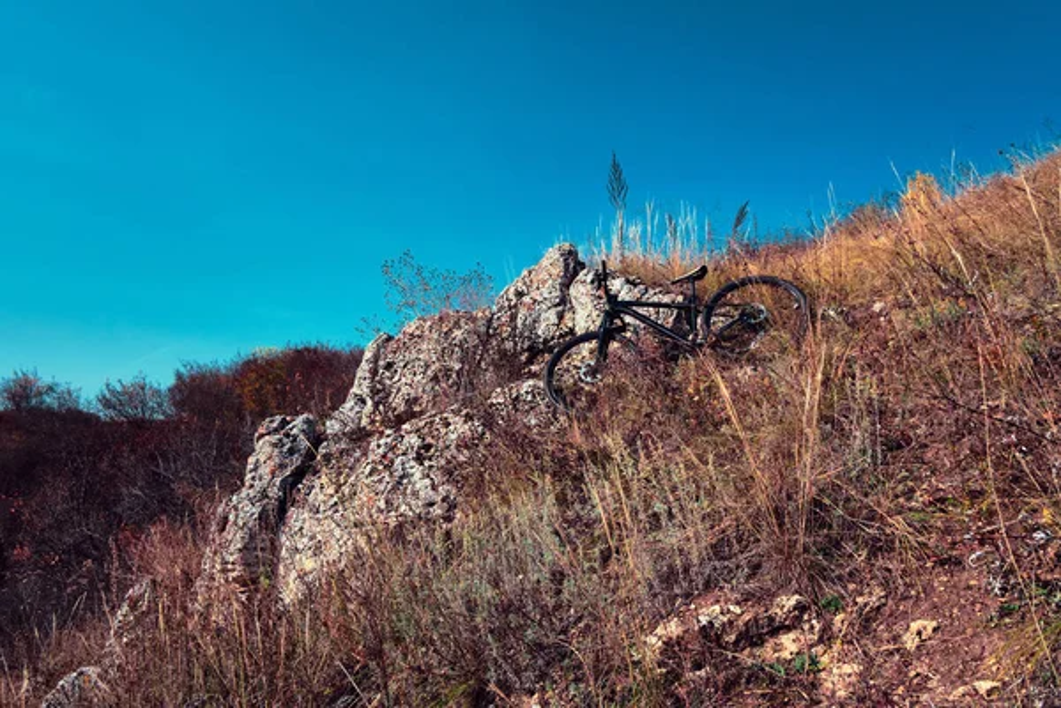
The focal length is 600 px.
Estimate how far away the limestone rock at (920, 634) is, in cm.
187.9
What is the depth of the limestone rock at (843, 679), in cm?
183.2
